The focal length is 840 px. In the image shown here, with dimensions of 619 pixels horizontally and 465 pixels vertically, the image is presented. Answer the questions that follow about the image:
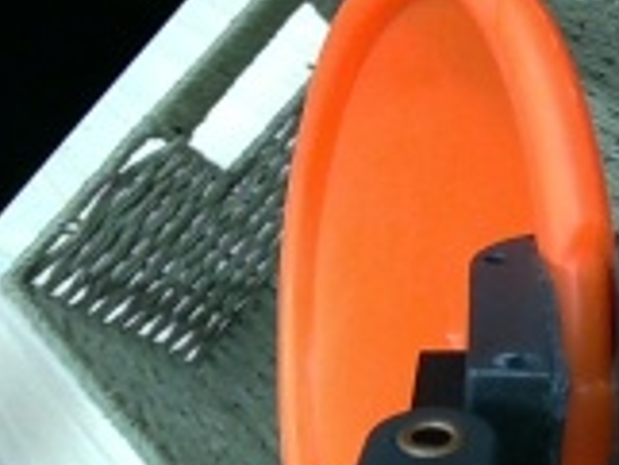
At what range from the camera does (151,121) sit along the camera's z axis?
353 mm

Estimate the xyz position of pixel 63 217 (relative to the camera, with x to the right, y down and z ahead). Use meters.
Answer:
(-0.093, -0.006, 0.354)

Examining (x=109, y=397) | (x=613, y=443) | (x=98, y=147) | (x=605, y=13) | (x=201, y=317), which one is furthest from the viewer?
(x=98, y=147)

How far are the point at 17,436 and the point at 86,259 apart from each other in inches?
6.93

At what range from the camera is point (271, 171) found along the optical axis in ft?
1.294

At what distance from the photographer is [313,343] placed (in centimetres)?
24.6

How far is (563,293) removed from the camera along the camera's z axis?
0.089 m

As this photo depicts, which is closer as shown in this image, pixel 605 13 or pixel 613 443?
pixel 613 443

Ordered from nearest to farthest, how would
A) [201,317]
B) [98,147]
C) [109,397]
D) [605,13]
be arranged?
[109,397] < [605,13] < [201,317] < [98,147]

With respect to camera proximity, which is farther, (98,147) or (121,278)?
(98,147)

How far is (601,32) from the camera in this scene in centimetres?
38.4

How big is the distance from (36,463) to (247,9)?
27.0 cm

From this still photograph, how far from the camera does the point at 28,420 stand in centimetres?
49.5

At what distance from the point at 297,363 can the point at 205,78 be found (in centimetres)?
15.4

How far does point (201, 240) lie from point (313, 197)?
0.158 metres

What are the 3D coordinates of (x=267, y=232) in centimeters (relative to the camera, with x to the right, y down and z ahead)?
(-1.8, 0.0, 41.2)

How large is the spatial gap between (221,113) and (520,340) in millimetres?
461

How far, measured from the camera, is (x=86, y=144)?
22.84 inches

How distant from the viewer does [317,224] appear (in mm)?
245

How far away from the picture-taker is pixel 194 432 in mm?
325

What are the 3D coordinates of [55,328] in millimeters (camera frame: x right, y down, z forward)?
(-90, 35, 331)

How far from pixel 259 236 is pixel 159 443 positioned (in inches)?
5.77

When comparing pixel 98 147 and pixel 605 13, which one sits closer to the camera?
pixel 605 13
